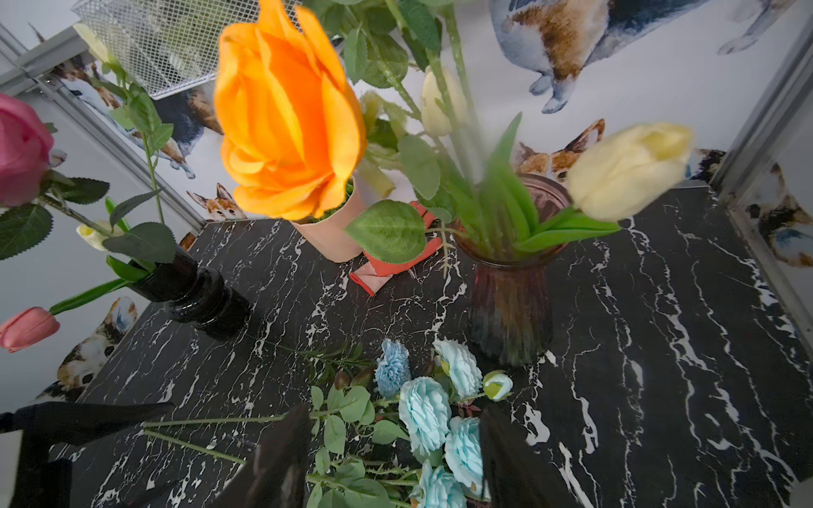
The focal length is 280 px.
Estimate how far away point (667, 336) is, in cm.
33.7
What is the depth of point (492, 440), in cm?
8.3
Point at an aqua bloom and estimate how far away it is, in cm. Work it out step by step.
Pixel: (424, 411)
Opposite edges: (404, 422), (449, 406)
Size in the image = √((449 − 404)² + (422 − 406)²) = 48 px
Actual size ≈ 5.0 cm
Depth = focal length × actual size / size in the image = 280 × 5.0 / 48 = 29.2 cm
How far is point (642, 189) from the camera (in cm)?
11.3
